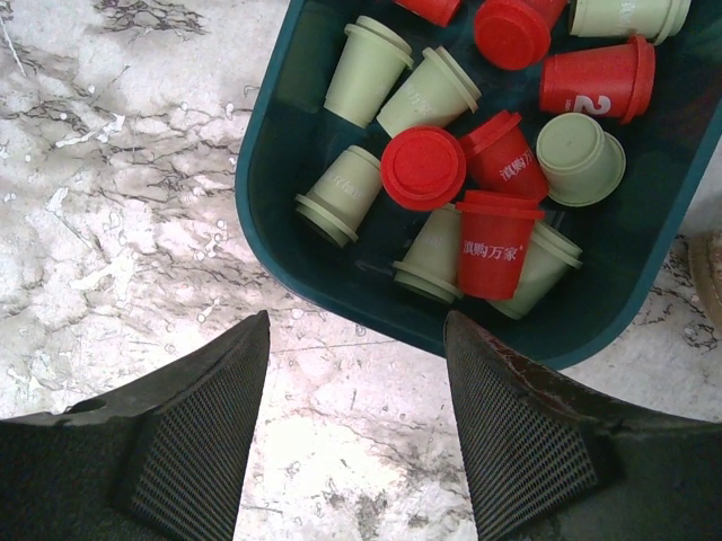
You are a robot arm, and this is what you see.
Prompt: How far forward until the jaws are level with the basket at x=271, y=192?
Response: Roughly 72 millimeters ahead of the tips.

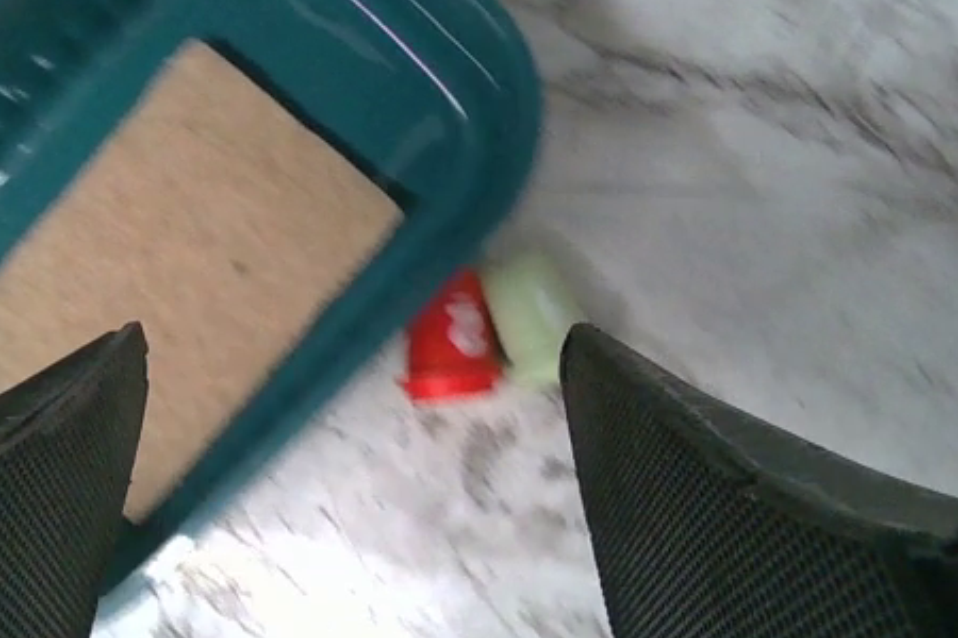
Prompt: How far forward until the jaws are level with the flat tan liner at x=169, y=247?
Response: Roughly 113 millimeters ahead of the tips.

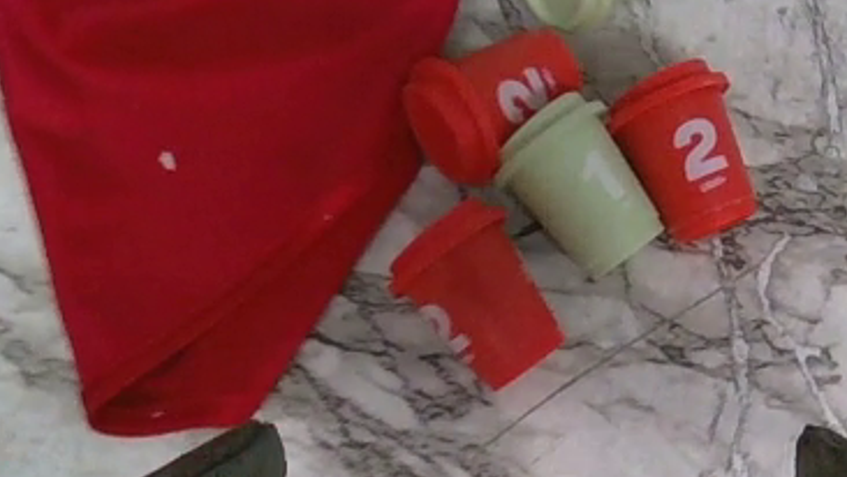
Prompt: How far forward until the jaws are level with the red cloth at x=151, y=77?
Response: Roughly 132 millimeters ahead of the tips.

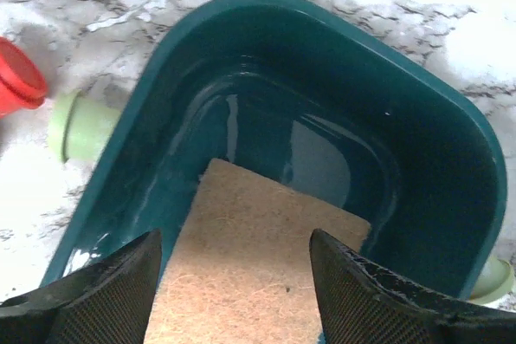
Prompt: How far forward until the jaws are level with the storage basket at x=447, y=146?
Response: Roughly 45 millimeters ahead of the tips.

